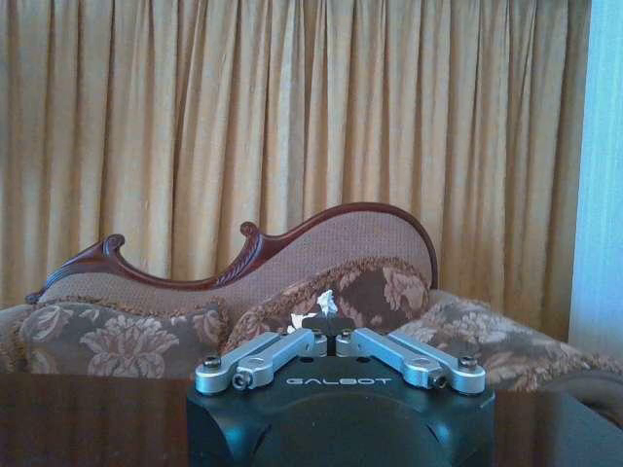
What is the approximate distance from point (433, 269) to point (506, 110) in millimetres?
1188

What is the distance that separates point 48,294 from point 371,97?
1.86 meters

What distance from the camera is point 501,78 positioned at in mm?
2179

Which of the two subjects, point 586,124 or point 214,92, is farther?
point 214,92

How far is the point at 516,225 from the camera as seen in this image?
2.24m

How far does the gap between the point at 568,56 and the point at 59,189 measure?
298.7cm

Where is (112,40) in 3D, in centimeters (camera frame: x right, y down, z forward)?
(-106.5, -107.1, 207.1)

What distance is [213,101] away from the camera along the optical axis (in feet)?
6.93

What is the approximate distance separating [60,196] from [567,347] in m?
2.35

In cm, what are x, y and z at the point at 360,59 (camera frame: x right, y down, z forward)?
(30.7, -100.1, 216.0)

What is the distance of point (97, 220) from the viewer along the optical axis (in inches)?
82.47

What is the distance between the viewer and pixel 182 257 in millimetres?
2154

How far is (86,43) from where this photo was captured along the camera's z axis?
6.756 ft

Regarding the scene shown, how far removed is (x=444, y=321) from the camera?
4.015 feet

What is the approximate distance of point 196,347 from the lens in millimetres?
1339

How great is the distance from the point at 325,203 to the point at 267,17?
3.542ft

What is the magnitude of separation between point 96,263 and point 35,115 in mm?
1097

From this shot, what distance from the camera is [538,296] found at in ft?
7.33

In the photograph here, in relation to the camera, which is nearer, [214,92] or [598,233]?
[598,233]

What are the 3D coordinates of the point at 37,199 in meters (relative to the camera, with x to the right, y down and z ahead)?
(-1.487, -0.195, 2.085)

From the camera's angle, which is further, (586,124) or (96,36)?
(96,36)
